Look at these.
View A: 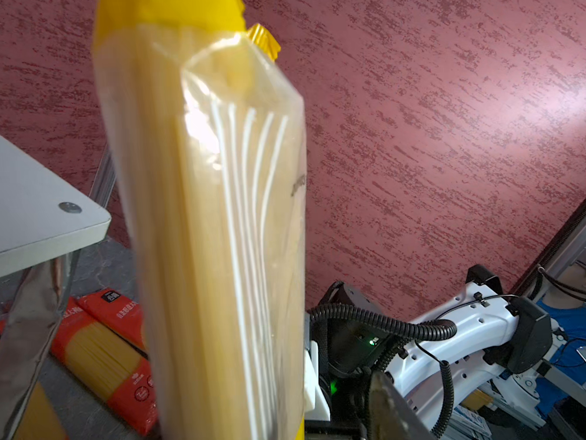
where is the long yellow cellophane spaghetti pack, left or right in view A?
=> left
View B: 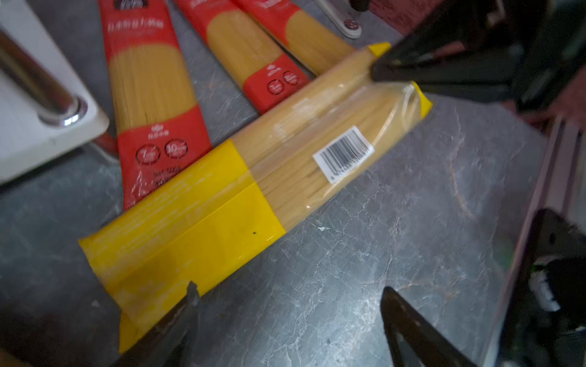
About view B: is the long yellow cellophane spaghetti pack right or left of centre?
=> left
